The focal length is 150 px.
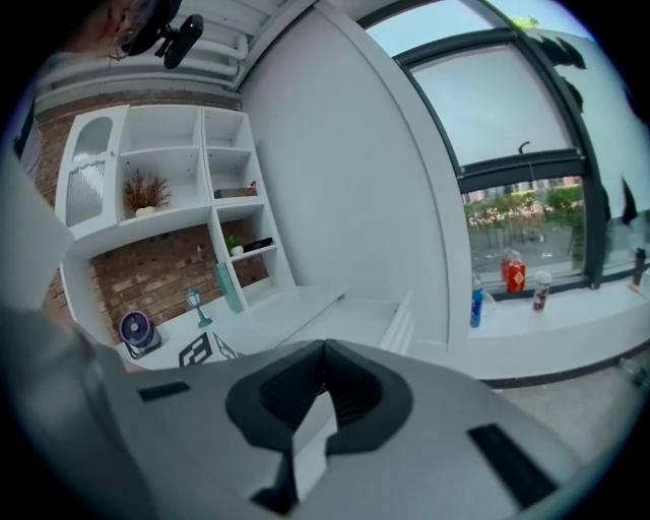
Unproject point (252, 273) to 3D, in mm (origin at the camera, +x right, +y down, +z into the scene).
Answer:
(-501, 72, 977)

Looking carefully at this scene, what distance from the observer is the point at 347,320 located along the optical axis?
58.9 cm

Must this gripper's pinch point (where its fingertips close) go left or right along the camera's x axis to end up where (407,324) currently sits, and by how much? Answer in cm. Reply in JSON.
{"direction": "right", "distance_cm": 24.3}

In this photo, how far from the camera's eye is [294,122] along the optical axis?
26.08 inches

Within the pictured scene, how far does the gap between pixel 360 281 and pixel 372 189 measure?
1.397ft

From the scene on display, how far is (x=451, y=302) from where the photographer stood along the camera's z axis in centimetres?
51.3

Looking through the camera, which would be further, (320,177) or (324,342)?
(320,177)

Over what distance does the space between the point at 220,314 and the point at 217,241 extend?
390 millimetres

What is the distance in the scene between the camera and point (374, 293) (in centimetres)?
71.3

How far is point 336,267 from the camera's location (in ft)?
2.59

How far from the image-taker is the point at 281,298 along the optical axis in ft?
2.35

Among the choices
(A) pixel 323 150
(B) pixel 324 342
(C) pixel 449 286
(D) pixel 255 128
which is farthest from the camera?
(D) pixel 255 128

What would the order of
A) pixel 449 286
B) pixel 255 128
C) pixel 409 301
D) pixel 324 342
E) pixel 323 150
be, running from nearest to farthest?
pixel 324 342, pixel 409 301, pixel 449 286, pixel 323 150, pixel 255 128

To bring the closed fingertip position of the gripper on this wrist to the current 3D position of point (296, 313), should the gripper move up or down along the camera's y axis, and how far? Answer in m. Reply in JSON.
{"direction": "down", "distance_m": 0.121}

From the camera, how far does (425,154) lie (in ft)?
1.39

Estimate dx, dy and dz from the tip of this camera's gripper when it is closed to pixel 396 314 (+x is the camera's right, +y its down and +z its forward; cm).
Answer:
(18.4, 7.6, 24.9)

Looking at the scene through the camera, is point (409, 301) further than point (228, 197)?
No

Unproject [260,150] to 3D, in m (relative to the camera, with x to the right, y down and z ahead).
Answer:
(-0.441, -0.753, 0.846)

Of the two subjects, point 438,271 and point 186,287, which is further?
point 186,287

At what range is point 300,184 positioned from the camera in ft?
2.50

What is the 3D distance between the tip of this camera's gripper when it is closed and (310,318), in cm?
36.8

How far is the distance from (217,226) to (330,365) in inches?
28.34

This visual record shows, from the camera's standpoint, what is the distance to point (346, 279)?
0.78 meters

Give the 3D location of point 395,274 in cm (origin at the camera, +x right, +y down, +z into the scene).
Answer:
(30.1, 5.1, 63.1)

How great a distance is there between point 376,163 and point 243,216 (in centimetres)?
76.8

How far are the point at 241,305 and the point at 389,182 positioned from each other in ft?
2.76

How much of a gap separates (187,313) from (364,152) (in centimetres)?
112.3
